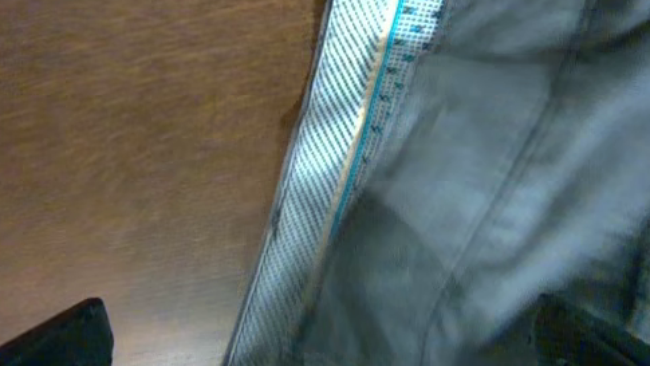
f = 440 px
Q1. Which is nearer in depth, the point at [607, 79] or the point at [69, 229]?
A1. The point at [607, 79]

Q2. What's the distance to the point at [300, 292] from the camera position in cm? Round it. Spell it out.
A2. Fifteen centimetres

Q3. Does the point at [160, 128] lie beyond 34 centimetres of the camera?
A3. No

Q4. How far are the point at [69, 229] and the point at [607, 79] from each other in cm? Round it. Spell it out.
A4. Nineteen centimetres

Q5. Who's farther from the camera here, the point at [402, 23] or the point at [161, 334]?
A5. The point at [161, 334]

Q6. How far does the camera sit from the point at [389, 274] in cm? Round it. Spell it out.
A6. Fifteen centimetres

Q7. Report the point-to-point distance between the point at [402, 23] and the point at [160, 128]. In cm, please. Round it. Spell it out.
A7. Nine centimetres

